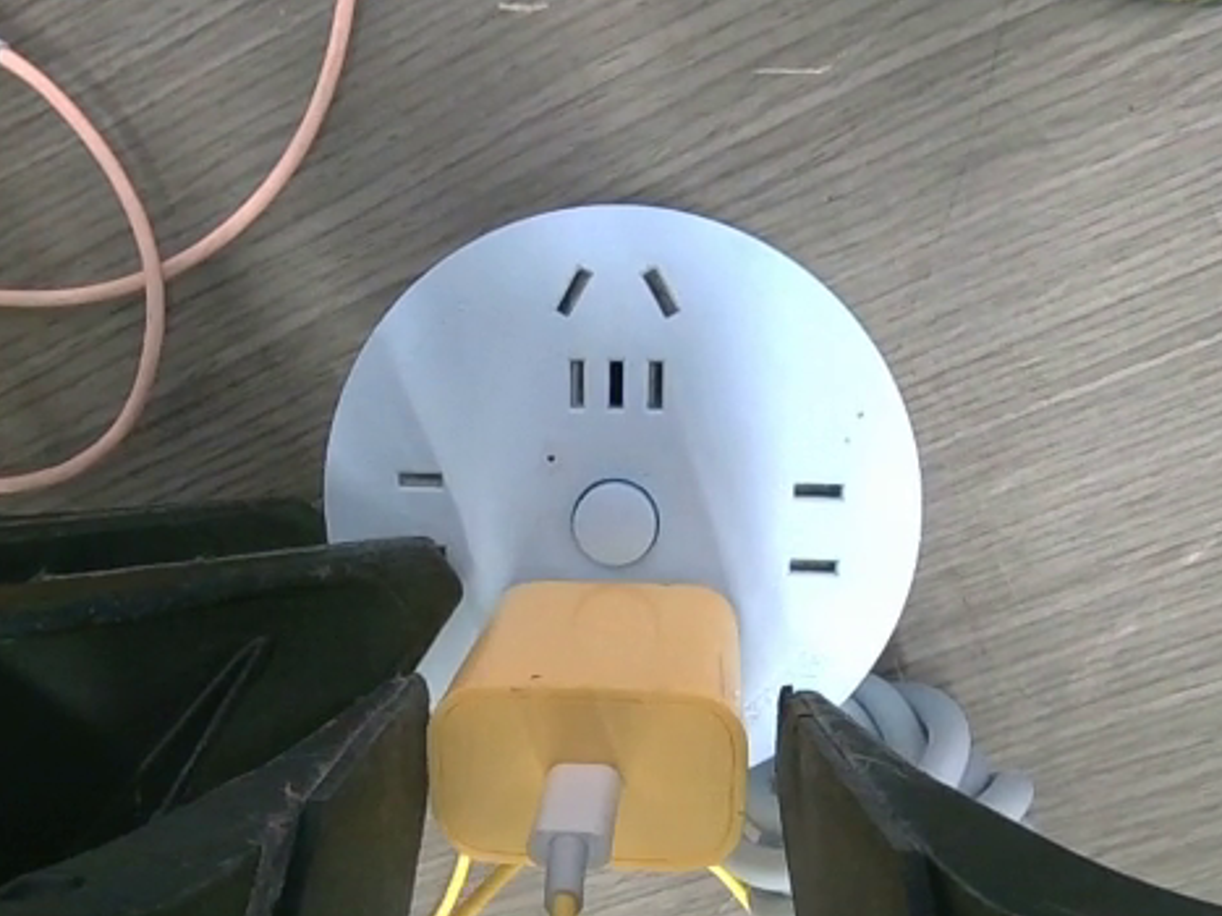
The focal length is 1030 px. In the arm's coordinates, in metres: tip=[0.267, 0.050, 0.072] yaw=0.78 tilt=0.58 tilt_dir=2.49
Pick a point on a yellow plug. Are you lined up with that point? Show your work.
Yellow plug: at (590, 726)
Spot straight below the gripper: (599, 716)
Gap right in the image ≈ 0.001 m
Gap up in the image ≈ 0.006 m
Image right, in the arm's axes = (cos(yaw), sin(yaw)) = (cos(0.78), sin(0.78)) = (0.711, 0.703)
Image up, in the arm's axes = (-sin(yaw), cos(yaw)) = (-0.703, 0.711)
Move = gap right × image right + gap up × image up = 0.001 × (0.711, 0.703) + 0.006 × (-0.703, 0.711) = (-0.004, 0.005) m
Target = tip + move = (0.267, 0.050) + (-0.004, 0.005) = (0.263, 0.055) m
Length of the move = √((-0.004)² + 0.005²) = 0.006 m
Lined up (within 0.02 m)? 0.006 < 0.02, so yes
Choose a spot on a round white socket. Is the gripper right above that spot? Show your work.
Round white socket: at (621, 467)
Spot straight below the gripper: (599, 716)
Gap right in the image ≈ 0.001 m
Gap up in the image ≈ 0.032 m
Image right, in the arm's axes = (cos(yaw), sin(yaw)) = (cos(0.78), sin(0.78)) = (0.711, 0.703)
Image up, in the arm's axes = (-sin(yaw), cos(yaw)) = (-0.703, 0.711)
Move = gap right × image right + gap up × image up = 0.001 × (0.711, 0.703) + 0.032 × (-0.703, 0.711) = (-0.022, 0.023) m
Target = tip + move = (0.267, 0.050) + (-0.022, 0.023) = (0.245, 0.073) m
Length of the move = √((-0.022)² + 0.023²) = 0.032 m
Lined up (within 0.02 m)? 0.032 ≥ 0.02, so no
